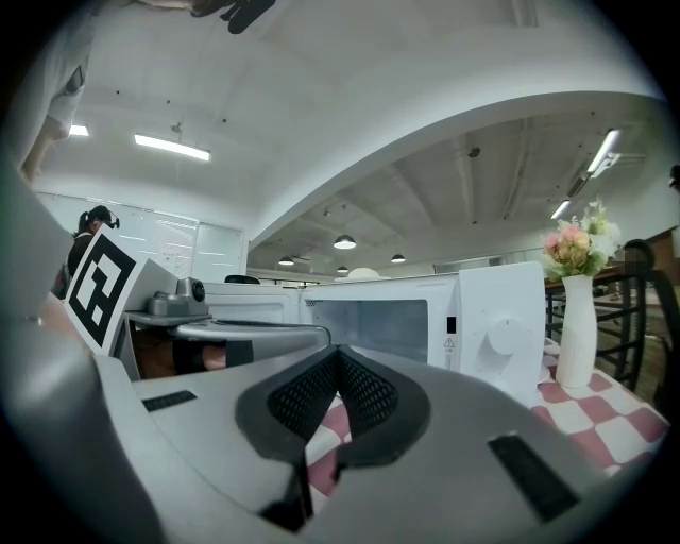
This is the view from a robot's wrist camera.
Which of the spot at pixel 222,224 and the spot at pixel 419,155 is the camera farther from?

the spot at pixel 222,224

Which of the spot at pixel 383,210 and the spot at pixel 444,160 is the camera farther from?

the spot at pixel 383,210

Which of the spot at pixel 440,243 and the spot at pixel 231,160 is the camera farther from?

the spot at pixel 440,243

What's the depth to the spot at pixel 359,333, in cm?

55 centimeters

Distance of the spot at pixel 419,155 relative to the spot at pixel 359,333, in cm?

323 centimeters

